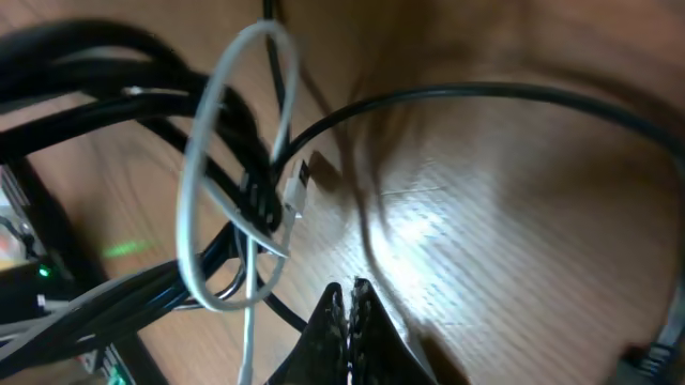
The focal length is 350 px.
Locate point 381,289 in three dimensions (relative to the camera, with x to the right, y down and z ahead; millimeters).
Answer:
(20, 46, 161)

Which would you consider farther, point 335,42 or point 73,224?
point 73,224

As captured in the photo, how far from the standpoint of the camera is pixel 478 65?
0.12 metres

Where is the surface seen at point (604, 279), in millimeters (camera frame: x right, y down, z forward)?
(84, 28, 110)

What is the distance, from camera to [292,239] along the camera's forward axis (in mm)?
188

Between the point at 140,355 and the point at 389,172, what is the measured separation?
326 millimetres

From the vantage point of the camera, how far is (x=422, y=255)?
14.5 cm

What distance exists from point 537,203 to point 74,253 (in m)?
0.45

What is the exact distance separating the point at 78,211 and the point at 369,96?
375 mm

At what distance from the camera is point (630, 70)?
3.82 inches

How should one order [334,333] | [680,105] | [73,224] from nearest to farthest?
[334,333]
[680,105]
[73,224]

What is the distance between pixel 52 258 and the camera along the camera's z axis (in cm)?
36.4

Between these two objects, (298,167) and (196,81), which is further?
(298,167)

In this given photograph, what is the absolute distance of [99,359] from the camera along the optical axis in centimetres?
33.5

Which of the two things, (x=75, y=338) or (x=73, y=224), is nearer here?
(x=75, y=338)

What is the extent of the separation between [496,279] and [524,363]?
33 mm

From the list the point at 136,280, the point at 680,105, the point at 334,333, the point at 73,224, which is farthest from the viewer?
the point at 73,224

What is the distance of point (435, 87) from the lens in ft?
0.42

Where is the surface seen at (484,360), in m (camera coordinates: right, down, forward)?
(0.058, 0.068, 0.138)

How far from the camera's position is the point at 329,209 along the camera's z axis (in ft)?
0.56

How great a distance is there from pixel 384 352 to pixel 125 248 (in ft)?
1.09

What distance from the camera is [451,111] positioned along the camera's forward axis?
128 mm

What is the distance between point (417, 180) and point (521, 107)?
0.04 metres
